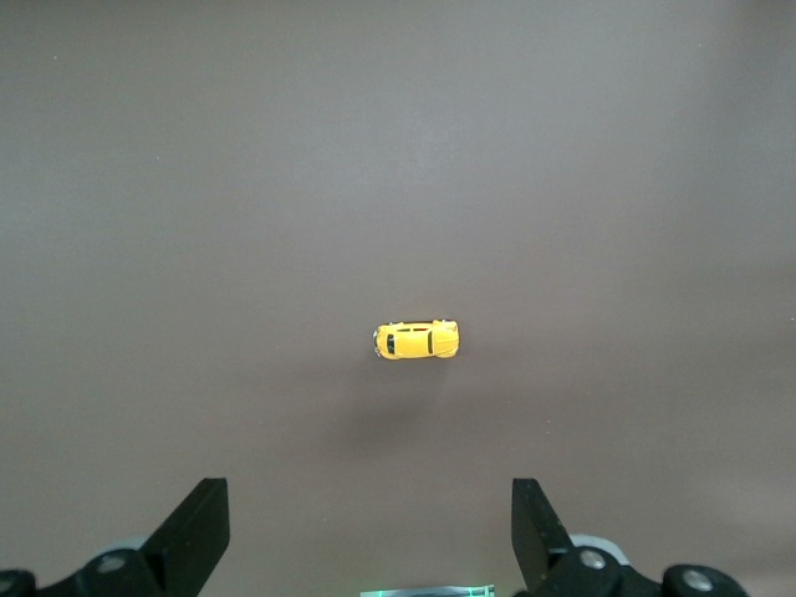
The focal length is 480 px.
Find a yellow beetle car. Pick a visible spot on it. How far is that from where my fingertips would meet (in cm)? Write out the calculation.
Where the fingertips would meet: pixel (371, 486), depth: about 16.4 cm
Yellow beetle car: pixel (407, 338), depth: about 60.4 cm
Forward = object depth - fingertip depth = 60.4 - 16.4 = 44.0 cm
Right of the fingertips: about 1.7 cm
Down from the fingertips: about -1.9 cm
Total distance = sqrt(forward^2 + right^2 + down^2) = sqrt(44.0^2 + 1.7^2 + (-1.9)^2) = 44.1 cm
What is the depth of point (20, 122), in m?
0.61
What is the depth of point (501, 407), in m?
0.65
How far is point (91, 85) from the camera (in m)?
0.60
